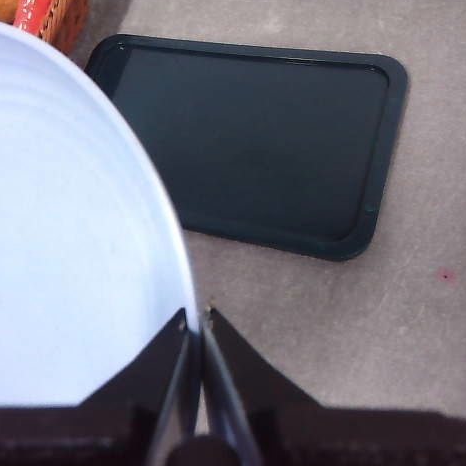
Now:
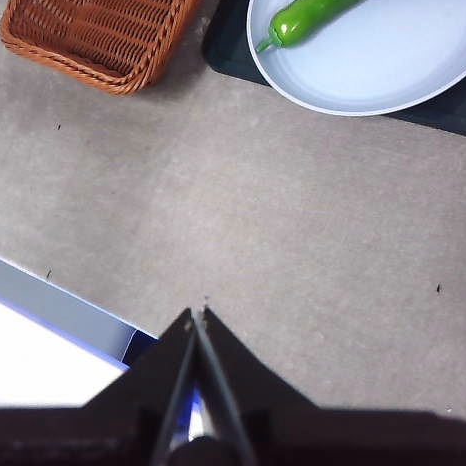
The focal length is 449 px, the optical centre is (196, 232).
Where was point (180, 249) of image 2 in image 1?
hidden
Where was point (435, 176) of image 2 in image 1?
[307, 305]
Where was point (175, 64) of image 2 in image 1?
hidden
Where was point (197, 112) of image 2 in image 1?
hidden
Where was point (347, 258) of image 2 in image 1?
hidden
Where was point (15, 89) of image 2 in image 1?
out of view
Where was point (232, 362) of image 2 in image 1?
on the gripper
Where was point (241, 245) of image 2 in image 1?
hidden
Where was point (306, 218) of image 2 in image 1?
hidden
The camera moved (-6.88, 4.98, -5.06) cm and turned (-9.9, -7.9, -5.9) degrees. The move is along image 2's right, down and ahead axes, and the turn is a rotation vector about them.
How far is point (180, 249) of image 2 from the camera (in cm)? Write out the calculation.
Same point in image 1: hidden, so can't triangulate
Depth ≈ 40.8 cm
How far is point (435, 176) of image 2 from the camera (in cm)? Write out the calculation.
Same point in image 1: (307, 305)
Lens distortion: small
Corrected for the turn = (307, 305) rotated by (9.9, 7.9, 5.9) degrees = (369, 243)
Parallax in y = 243 − 176 = 67 px
Pixels from centre = 243 − 232 = 11 px
Depth = (focal length × move down − pixels from centre × move ahead) / parallax = (449 × 4.98 − 11 × (-5.06)) / 67 = (2236.02 − (-55.66)) / 67 = 2291.68 / 67 = 34.2 cm
